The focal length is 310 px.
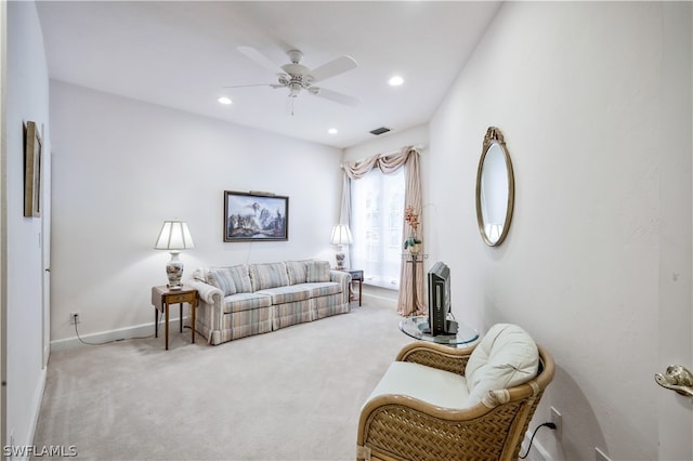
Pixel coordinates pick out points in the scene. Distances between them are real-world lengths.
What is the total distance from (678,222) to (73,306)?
463 cm

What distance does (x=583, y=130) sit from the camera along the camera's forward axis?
4.27ft

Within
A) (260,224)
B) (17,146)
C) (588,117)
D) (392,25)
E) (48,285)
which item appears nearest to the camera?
(588,117)

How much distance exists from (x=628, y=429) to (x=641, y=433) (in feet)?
0.17

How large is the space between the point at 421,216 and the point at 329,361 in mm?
2553

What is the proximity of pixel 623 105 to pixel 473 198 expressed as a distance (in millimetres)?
1615

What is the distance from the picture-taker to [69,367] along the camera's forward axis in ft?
9.28

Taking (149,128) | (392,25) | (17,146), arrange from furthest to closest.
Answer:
(149,128)
(392,25)
(17,146)

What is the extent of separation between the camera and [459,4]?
213 centimetres

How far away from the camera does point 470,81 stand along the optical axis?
8.97 ft

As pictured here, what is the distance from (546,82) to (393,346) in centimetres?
280

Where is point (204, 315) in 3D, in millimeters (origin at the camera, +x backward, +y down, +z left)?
(-3691, 1019, 1707)

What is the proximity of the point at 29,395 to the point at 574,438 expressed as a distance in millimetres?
2932

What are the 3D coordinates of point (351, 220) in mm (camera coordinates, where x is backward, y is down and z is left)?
(-5770, -193, -91)

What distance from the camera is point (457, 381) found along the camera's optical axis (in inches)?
68.2

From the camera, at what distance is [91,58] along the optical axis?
2.81m

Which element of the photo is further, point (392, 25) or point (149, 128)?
point (149, 128)

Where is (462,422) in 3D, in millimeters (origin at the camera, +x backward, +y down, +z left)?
(-1240, 774, -469)

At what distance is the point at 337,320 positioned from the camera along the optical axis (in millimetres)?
4398

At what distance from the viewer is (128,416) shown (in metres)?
2.10

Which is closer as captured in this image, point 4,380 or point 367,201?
point 4,380

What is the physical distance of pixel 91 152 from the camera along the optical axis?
11.2 feet
